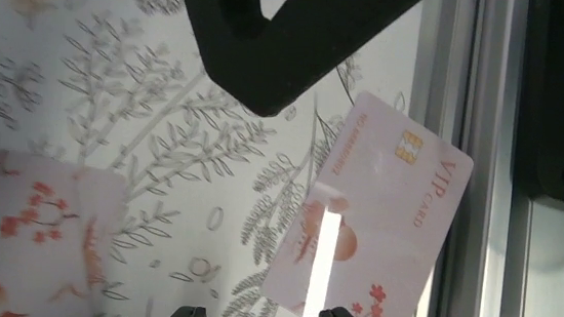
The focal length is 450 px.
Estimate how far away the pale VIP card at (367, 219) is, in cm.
16.9
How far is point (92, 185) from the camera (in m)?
0.141
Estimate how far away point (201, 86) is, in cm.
15.6
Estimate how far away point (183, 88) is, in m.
0.154
